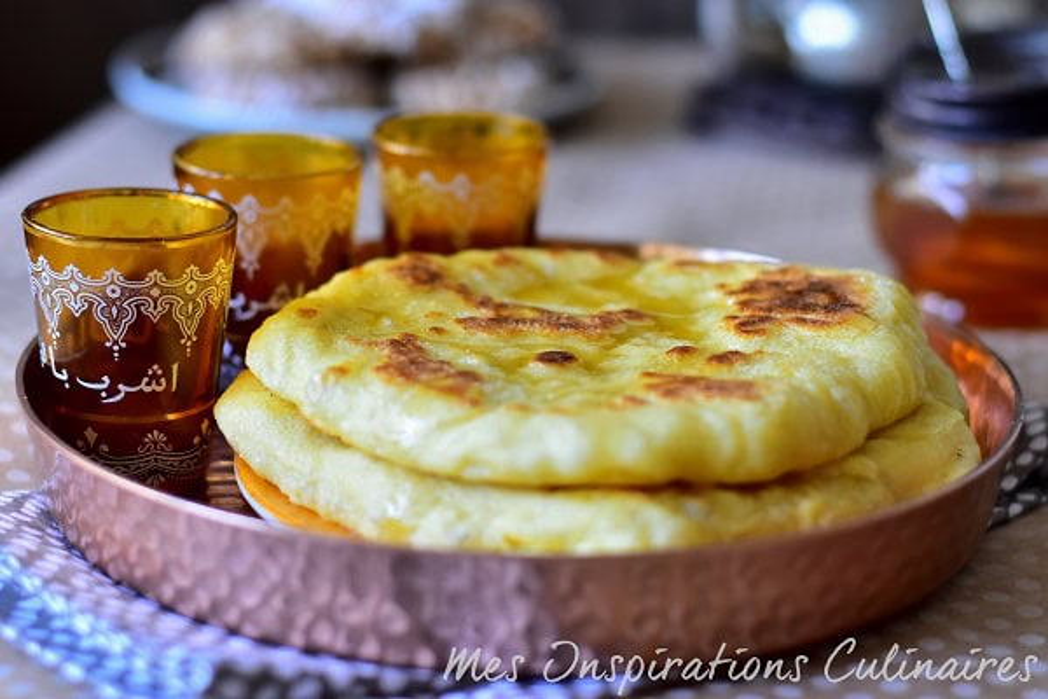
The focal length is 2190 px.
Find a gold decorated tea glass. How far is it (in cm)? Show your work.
Position in the image: (131, 325)
Opposite edges: (117, 189), (149, 483)
Size in the image = sqrt((149 - 117)^2 + (483 - 189)^2) = 296 px
Real size ≈ 8.8 cm
Depth = focal length * real size / size in the image = 2190 * 8.8 / 296 = 65.1 cm
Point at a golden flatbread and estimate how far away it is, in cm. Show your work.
Position in the image: (584, 509)
Opposite edges: (233, 446), (972, 467)
Size in the image = sqrt((972 - 233)^2 + (467 - 446)^2) = 739 px
Real size ≈ 20.0 cm
Depth = focal length * real size / size in the image = 2190 * 20.0 / 739 = 59.3 cm
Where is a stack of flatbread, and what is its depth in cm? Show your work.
Position in the image: (594, 401)
Opposite edges: (222, 401), (961, 401)
Size in the image = 961 - 222 = 739 px
Real size ≈ 20.7 cm
Depth = focal length * real size / size in the image = 2190 * 20.7 / 739 = 61.3 cm
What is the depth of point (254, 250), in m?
0.758
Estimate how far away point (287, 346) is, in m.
0.637
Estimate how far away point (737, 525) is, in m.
0.581
